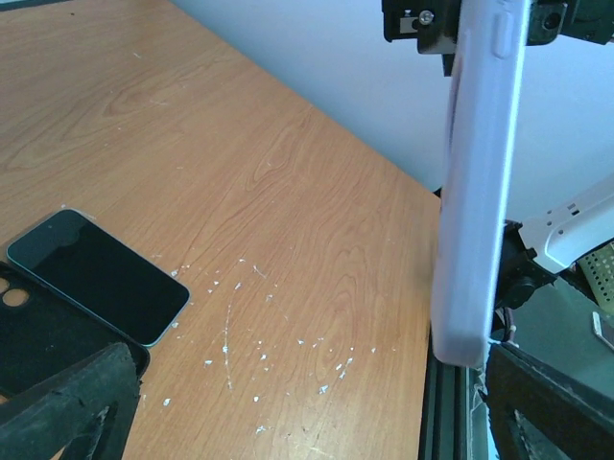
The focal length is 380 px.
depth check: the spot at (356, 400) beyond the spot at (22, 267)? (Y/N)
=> Y
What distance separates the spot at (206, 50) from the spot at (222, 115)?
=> ~17.8 cm
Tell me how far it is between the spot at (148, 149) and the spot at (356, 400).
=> ~38.0 cm
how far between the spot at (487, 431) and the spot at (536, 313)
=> ~31.6 cm
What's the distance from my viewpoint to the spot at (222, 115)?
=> ~57.4 cm
